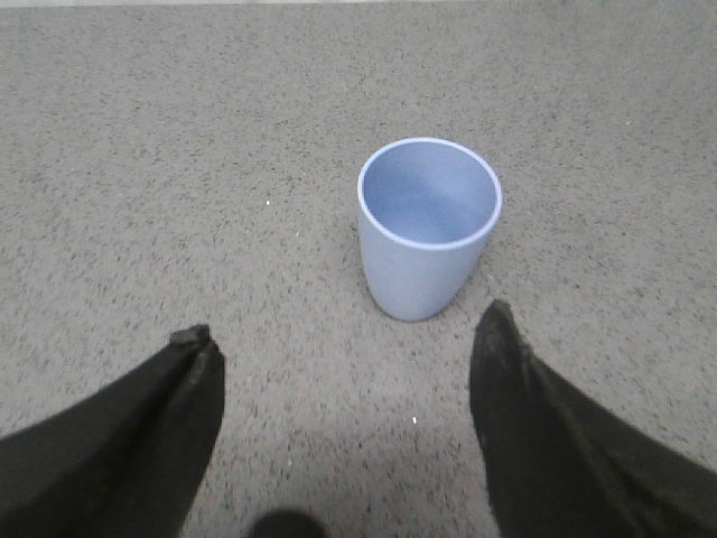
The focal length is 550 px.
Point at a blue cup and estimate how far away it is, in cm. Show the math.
Pixel: (429, 193)
Edge pixels: (427, 138), (435, 314)
Span in pixels = sqrt((435 - 427)^2 + (314 - 138)^2) = 176 px
Physical span ≈ 11.2 cm
Distance from the camera = focal length * physical span / span in pixels = 550 * 11.2 / 176 = 35.0 cm
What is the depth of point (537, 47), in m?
0.554
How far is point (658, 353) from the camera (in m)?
0.361
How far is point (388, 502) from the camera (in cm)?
30.5
